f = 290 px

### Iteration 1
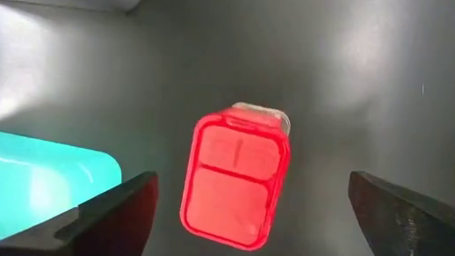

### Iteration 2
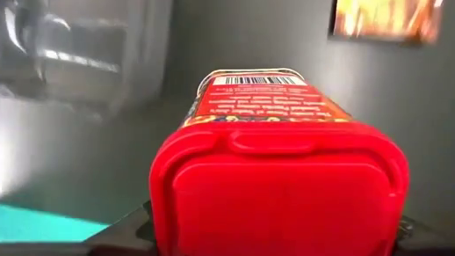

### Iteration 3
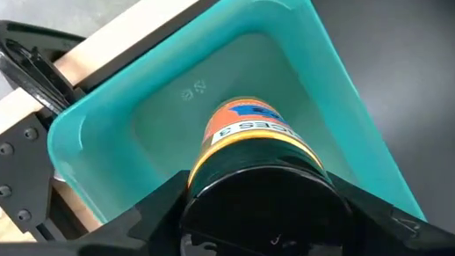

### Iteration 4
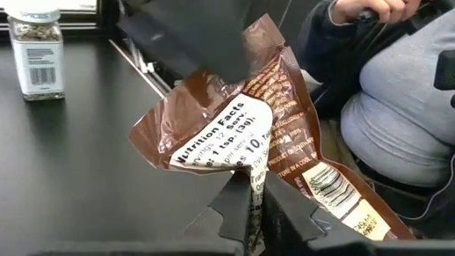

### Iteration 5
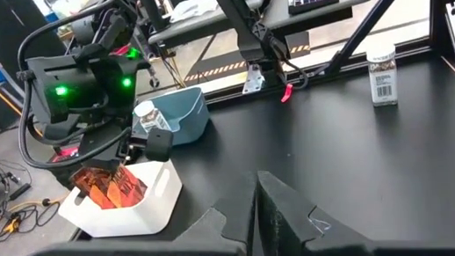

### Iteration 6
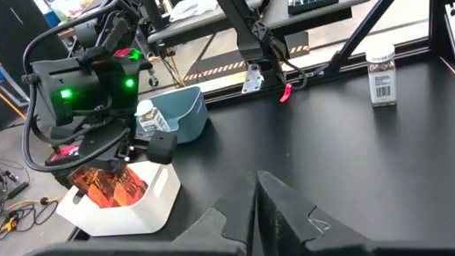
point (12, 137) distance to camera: 4.150 meters
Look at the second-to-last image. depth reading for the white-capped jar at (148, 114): 0.673 meters
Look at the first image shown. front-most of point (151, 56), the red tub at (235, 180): the red tub at (235, 180)
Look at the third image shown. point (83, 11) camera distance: 0.849 meters
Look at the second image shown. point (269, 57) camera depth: 0.237 meters
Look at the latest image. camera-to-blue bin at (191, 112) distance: 0.649 meters
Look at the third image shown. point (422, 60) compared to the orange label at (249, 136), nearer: the orange label at (249, 136)
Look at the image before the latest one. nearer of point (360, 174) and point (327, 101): point (360, 174)
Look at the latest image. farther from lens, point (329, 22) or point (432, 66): point (329, 22)
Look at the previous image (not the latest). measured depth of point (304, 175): 0.476 meters
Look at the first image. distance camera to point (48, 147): 0.236 meters
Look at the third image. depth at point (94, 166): 0.145 meters
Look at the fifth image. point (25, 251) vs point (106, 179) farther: point (25, 251)
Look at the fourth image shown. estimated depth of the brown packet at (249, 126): 0.097 meters
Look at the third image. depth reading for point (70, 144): 0.132 meters
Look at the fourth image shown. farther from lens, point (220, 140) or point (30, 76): point (30, 76)
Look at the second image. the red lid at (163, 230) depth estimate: 0.058 meters
